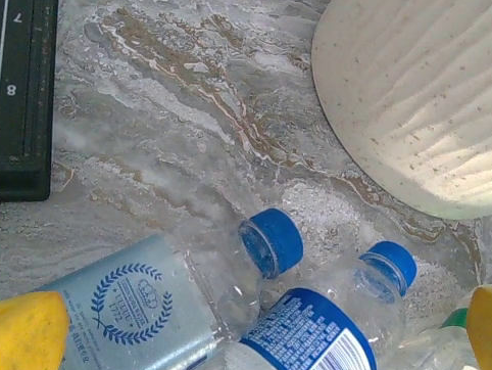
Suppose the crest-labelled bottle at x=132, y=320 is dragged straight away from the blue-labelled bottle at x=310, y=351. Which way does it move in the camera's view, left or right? Left.
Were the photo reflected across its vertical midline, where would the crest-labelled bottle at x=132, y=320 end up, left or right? Right.
